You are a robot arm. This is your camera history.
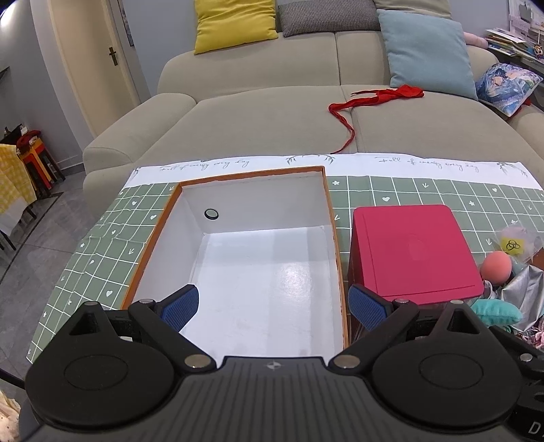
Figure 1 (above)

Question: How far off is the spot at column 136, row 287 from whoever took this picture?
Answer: About 23 centimetres.

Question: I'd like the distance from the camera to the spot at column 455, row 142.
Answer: About 53 centimetres.

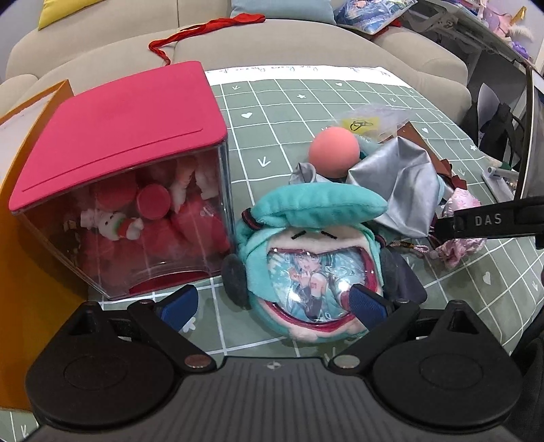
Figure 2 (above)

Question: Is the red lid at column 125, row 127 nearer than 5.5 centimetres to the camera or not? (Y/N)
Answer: N.

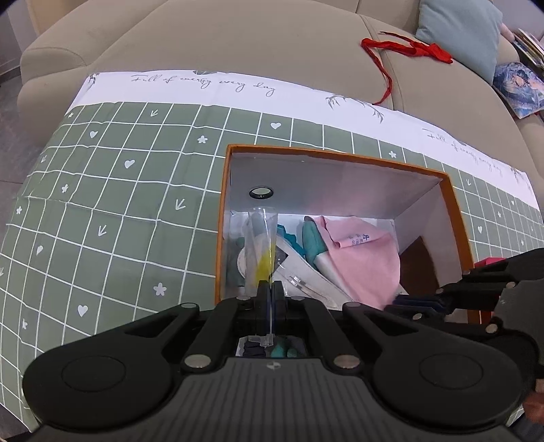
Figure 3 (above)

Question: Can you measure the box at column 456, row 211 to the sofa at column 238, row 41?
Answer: About 51 centimetres.

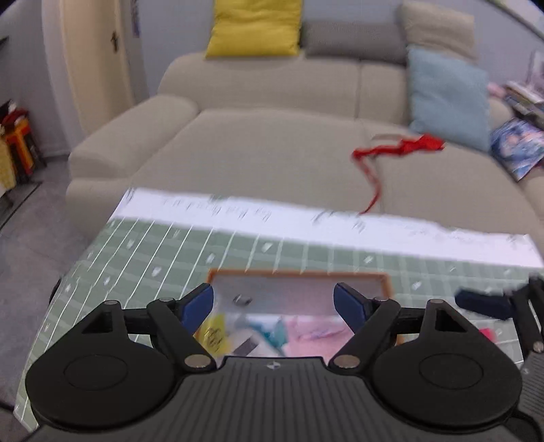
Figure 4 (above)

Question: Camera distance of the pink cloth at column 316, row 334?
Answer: About 30 centimetres.

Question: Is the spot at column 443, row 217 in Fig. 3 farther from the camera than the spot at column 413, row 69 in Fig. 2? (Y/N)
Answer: N.

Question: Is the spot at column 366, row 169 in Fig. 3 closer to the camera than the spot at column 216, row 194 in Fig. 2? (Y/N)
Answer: N.

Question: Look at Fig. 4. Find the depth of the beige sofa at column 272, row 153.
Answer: About 71 centimetres.

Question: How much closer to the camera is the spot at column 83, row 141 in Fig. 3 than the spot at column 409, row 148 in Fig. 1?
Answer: 25 centimetres.

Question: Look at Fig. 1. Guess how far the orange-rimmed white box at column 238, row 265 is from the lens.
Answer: About 37 centimetres.

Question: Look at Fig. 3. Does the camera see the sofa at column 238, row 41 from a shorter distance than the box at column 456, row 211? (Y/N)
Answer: N.

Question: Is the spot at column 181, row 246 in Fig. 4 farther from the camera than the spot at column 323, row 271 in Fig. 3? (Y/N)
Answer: Y.

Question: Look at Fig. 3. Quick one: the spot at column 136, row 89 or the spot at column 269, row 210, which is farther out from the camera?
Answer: The spot at column 136, row 89.

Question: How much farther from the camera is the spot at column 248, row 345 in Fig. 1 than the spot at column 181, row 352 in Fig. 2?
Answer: 22 centimetres.

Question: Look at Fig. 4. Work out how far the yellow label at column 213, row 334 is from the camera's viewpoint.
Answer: About 24 centimetres.

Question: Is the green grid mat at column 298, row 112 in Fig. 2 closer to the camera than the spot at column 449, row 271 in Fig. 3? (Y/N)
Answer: N.

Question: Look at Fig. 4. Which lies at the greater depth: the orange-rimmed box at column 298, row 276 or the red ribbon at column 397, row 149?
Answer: The red ribbon.

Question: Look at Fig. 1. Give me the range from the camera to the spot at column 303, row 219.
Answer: About 39 centimetres.

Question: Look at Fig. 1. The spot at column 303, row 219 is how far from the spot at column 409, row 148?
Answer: About 37 centimetres.

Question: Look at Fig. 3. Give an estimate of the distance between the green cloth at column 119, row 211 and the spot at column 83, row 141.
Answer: About 15 centimetres.

